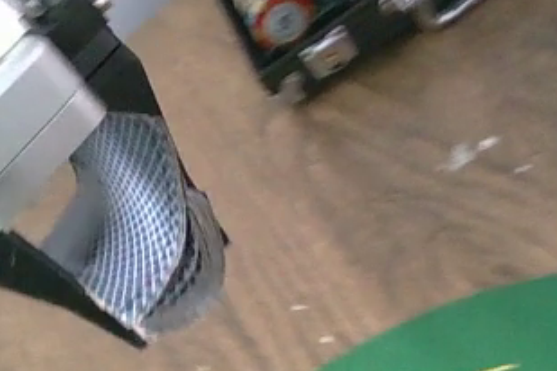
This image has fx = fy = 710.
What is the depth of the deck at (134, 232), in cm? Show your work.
Real span ~ 4.9 cm
Opposite edges: (79, 288), (188, 178)
Span in pixels = sqrt((188 - 79)**2 + (288 - 178)**2) = 155 px
Distance = focal length * real span / span in pixels = 710 * 4.9 / 155 = 22.4 cm
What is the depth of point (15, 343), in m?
0.484
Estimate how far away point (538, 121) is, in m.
0.347
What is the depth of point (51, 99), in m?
0.153
